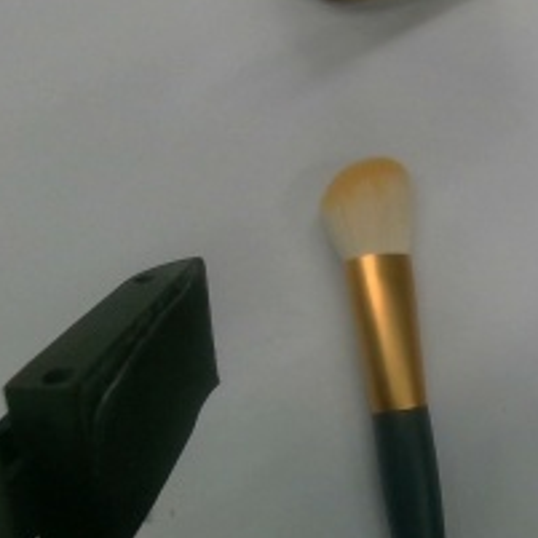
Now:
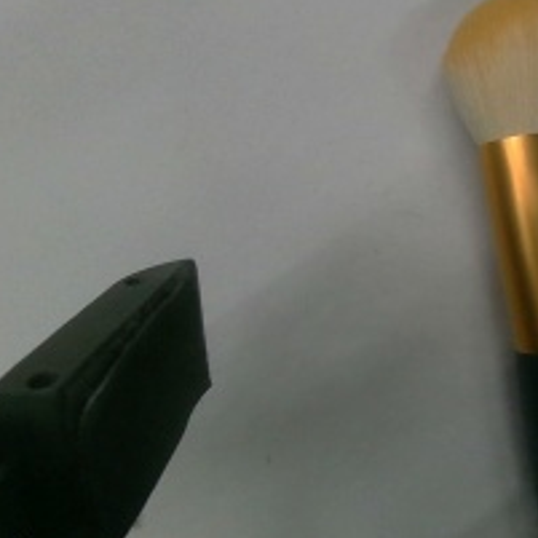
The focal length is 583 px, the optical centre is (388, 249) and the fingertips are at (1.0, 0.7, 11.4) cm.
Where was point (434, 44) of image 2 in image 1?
[314, 194]
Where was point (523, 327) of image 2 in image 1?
[377, 392]
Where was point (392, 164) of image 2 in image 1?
[282, 276]
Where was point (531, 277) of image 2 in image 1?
[382, 353]
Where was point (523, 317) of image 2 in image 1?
[377, 384]
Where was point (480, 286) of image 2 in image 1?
[346, 367]
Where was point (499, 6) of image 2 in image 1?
[357, 170]
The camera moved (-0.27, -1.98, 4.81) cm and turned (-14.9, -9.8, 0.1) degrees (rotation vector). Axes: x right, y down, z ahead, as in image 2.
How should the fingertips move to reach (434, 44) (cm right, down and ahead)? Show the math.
Same point in image 1: (314, 194)
Lens distortion: small
Corrected for the turn = (314, 194) rotated by (14.9, 9.8, -0.1) degrees = (413, 34)
Disparity in x = 413 − 434 = -21 px
Pixels from centre = 413 − 388 = 25 px
Depth = (focal length × move right − pixels from centre × move ahead) / disparity = (583 × (-0.27) − 25 × 4.81) / (-21) = (-157.41 − 120.25) / (-21) = -277.66 / (-21) = 13.2 cm
Right of the camera = (x − centre x) × depth / focal length = (434 − 388) × 13.2 / 583 = 1.0 cm
Down from the camera = (y − centre y) × depth / focal length = (44 − 249) × 13.2 / 583 = -4.6 cm
Offset = (right, down, depth) − fingertips = (1.0, -4.6, 13.2) − (1.0, 0.7, 11.4) = (0.0, -5.3, 1.8) cm
Would the fingertips close on that exact spot? no
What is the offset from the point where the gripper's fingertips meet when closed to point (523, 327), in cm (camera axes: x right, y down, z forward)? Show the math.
Same point in image 1: (377, 392)
Lens distortion: small
Corrected for the turn = (377, 392) rotated by (14.9, 9.8, -0.1) degrees = (477, 238)
Disparity in y = 238 − 327 = -89 px
Pixels from centre = 238 − 249 = -11 px
Depth = (focal length × move down − pixels from centre × move ahead) / disparity = (583 × (-1.98) − (-11) × 4.81) / (-89) = (-1154.34 − (-52.91)) / (-89) = -1101.43 / (-89) = 12.4 cm
Right of the camera = (x − centre x) × depth / focal length = (523 − 388) × 12.4 / 583 = 2.9 cm
Down from the camera = (y − centre y) × depth / focal length = (327 − 249) × 12.4 / 583 = 1.7 cm
Offset = (right, down, depth) − fingertips = (2.9, 1.7, 12.4) − (1.0, 0.7, 11.4) = (1.9, 1.0, 1.0) cm
Would the fingertips close on that exact spot? maybe
